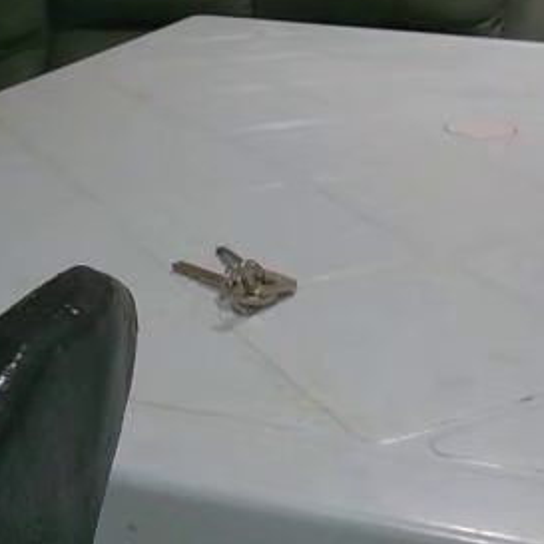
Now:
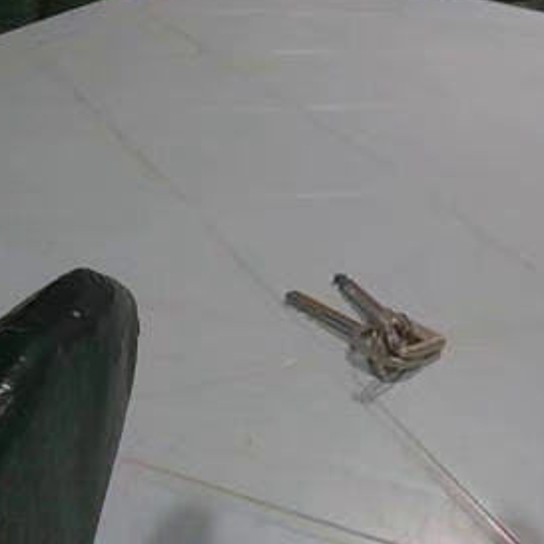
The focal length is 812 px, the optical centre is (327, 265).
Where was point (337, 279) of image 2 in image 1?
[219, 251]
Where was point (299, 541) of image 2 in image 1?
[149, 419]
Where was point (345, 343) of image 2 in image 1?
[216, 294]
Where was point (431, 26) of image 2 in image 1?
[360, 60]
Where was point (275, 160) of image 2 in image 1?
[188, 174]
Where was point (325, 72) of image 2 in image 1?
[249, 105]
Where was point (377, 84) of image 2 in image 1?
[294, 109]
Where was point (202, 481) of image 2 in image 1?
hidden
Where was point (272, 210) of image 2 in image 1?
[176, 209]
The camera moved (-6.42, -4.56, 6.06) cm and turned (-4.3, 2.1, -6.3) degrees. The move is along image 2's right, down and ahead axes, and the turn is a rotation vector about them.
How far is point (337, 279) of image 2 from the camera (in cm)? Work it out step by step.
In image 1: (219, 251)
Lens distortion: small
Without the rotation = (219, 251) rotated by (4.3, -2.1, 6.3) degrees = (194, 176)
Disparity in x = 194 - 337 = -143 px
Pixels from centre = 194 - 327 = -133 px
Depth = (focal length × move right - pixels from centre × move ahead) / disparity = (812 × (-6.42) - (-133) × 6.06) / (-143) = (-5213.04 - (-805.98)) / (-143) = -4407.06 / (-143) = 30.8 cm
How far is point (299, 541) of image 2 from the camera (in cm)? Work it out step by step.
In image 1: (149, 419)
Lens distortion: small
Without the rotation = (149, 419) rotated by (4.3, -2.1, 6.3) degrees = (107, 336)
Disparity in y = 336 - 541 = -205 px
Pixels from centre = 336 - 265 = 71 px
Depth = (focal length × move down - pixels from centre × move ahead) / disparity = (812 × (-4.56) - 71 × 6.06) / (-205) = (-3702.72 - 430.26) / (-205) = -4132.98 / (-205) = 20.2 cm
